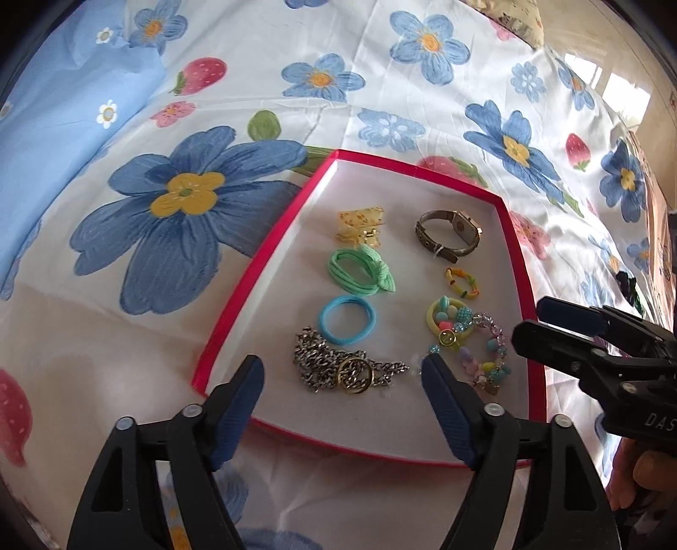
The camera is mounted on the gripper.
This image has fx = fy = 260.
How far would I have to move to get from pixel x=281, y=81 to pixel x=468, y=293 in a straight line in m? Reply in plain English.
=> I'd say 0.484 meters.
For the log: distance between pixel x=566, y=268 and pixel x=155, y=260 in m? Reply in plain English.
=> My estimate is 0.498 meters.
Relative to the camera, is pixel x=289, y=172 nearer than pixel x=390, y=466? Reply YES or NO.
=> NO
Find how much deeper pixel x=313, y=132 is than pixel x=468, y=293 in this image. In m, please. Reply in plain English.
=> 0.130 meters farther.
